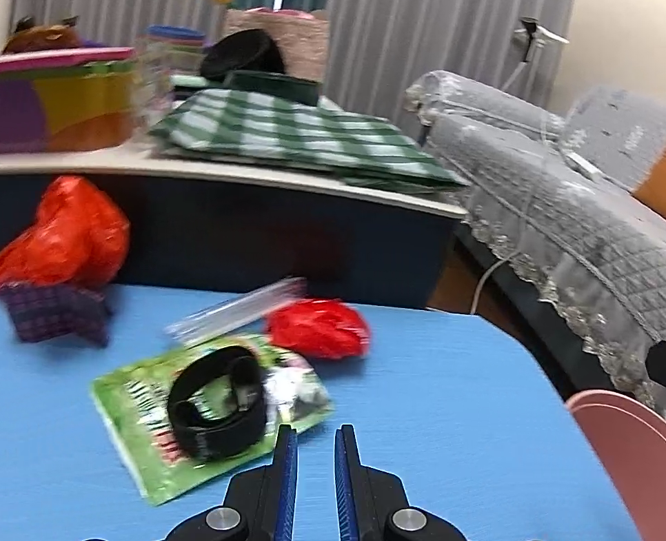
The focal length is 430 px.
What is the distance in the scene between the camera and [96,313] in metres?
0.24

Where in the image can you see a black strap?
[217,410]

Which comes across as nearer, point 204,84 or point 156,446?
point 156,446

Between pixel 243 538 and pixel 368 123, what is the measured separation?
0.50 metres

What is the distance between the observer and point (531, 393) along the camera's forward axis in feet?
1.02

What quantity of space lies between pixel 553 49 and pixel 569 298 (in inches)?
74.81

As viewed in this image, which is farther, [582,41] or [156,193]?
[582,41]

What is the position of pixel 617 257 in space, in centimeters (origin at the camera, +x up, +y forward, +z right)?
(4.6, 70.0, 55.6)

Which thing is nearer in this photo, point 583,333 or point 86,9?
point 583,333

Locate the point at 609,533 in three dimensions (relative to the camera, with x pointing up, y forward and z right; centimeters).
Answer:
(-16.4, 19.6, 18.8)

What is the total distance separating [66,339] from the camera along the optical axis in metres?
0.25

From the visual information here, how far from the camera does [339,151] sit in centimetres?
37.0

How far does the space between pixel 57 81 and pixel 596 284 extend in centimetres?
90.5

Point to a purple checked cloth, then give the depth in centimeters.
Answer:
(55,313), 23.9 centimeters

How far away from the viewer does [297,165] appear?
32.2cm

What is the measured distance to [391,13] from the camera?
1.85 meters

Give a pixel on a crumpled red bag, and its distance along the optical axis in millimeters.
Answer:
(62, 234), 215 millimeters

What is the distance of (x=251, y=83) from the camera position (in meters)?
0.55

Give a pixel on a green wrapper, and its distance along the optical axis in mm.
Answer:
[152, 420], 208 mm

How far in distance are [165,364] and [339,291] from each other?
0.16 m

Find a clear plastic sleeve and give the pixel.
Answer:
[241,310]

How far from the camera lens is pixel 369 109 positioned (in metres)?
2.09
